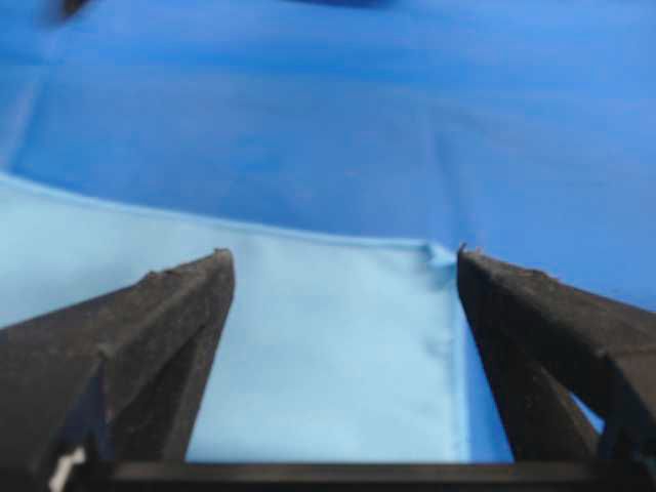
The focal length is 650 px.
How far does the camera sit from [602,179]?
1.411 feet

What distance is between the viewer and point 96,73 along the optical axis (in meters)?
0.471

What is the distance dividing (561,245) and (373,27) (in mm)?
236

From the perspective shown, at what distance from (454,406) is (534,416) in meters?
0.211

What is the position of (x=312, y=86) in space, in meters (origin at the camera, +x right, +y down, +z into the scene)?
(-0.003, -0.113, 0.473)

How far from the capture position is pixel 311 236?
1.256 feet

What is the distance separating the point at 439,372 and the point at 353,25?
30.5cm

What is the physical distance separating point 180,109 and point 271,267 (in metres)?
0.155

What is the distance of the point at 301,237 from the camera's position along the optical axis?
0.381m

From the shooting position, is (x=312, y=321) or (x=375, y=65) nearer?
(x=312, y=321)

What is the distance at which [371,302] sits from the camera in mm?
350

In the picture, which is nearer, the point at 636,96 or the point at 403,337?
the point at 403,337

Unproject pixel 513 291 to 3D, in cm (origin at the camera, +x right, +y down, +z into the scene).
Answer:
(3.6, 0.9, 11.9)

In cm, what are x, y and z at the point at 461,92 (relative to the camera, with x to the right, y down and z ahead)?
(10.6, -10.9, 47.6)

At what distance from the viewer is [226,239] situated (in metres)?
0.377

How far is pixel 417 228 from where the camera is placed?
396 millimetres

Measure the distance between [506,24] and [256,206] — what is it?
0.912 ft

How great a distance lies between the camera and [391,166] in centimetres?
42.8

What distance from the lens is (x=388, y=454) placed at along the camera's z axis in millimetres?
301

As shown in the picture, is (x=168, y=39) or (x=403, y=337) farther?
(x=168, y=39)

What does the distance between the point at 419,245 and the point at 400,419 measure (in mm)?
112
